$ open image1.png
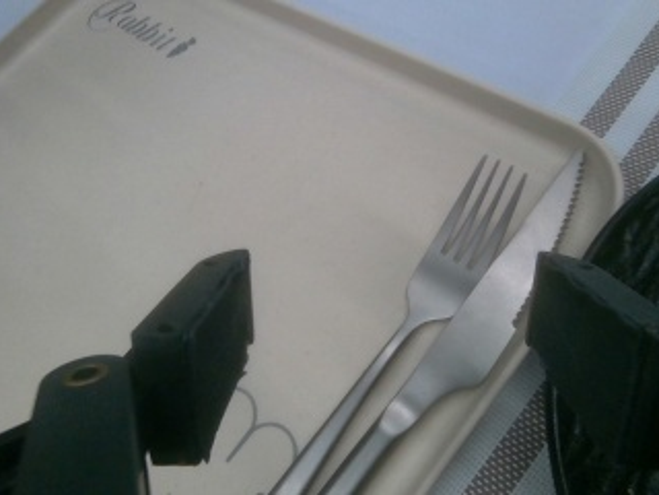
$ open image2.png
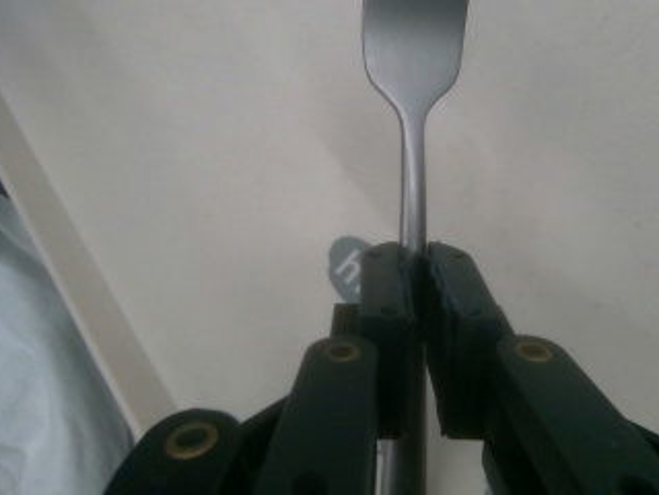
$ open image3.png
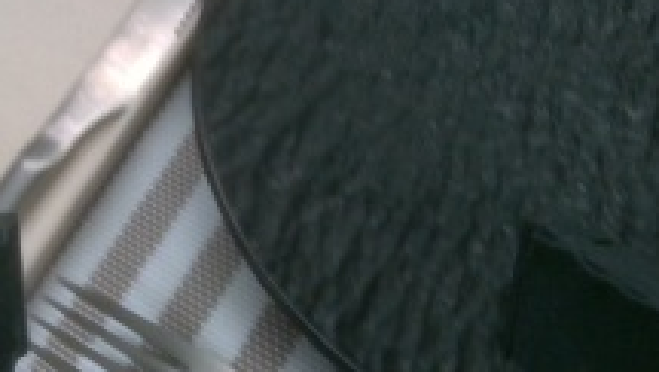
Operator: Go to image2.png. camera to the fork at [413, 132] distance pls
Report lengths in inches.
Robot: 3.5 inches.
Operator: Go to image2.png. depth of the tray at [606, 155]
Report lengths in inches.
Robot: It's about 5.0 inches away.
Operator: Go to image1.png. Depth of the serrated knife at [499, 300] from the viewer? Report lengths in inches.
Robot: The serrated knife at [499, 300] sits about 6.3 inches away.
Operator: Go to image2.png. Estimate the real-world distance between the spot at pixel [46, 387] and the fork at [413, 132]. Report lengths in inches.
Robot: Close to 8.1 inches.
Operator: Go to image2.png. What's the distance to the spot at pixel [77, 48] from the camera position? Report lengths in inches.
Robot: About 7.7 inches.
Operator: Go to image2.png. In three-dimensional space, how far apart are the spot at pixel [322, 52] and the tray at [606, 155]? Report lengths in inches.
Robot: About 4.0 inches.
